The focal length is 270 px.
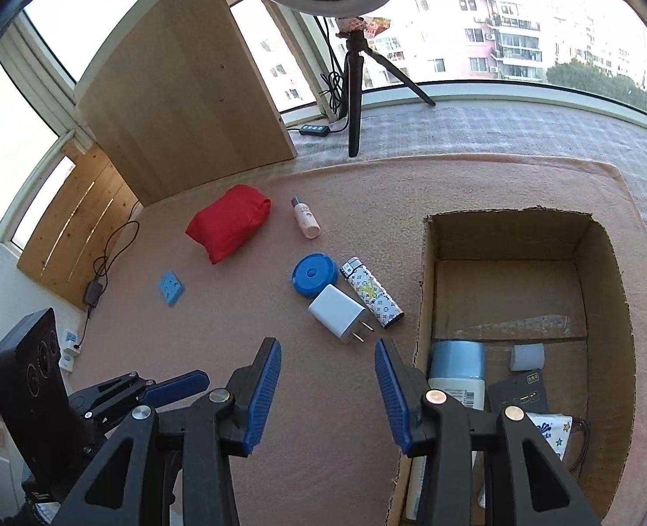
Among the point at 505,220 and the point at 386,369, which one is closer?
the point at 386,369

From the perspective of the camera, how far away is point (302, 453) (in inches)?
7.82

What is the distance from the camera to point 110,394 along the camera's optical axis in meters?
0.14

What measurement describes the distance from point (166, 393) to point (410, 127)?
0.46 m

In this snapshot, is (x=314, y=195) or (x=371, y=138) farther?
(x=371, y=138)

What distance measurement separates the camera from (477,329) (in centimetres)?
19.5

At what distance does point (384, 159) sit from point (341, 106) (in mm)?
165

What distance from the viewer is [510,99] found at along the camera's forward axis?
0.34m

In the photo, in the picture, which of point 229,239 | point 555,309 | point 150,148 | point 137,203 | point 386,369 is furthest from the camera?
point 137,203

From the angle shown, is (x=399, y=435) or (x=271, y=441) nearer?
(x=399, y=435)

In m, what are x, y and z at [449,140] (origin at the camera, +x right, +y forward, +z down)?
(0.182, 0.333, -0.181)

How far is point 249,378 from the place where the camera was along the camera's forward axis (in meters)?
0.09

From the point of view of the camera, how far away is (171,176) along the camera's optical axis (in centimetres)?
55.1

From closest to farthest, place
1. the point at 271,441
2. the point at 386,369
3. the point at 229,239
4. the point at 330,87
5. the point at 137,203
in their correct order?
1. the point at 386,369
2. the point at 271,441
3. the point at 229,239
4. the point at 330,87
5. the point at 137,203

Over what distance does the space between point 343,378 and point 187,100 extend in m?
0.51

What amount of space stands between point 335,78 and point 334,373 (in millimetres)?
429

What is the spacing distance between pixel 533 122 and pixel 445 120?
0.16m

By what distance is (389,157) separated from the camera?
34.7 cm

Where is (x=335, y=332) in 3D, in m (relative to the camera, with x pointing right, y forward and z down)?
(0.011, 0.230, 0.061)

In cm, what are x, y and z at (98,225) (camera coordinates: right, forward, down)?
(-67.9, 59.9, -12.3)

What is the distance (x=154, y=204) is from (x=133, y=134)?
0.748ft

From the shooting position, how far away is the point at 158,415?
0.06 metres

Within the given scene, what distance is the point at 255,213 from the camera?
356mm
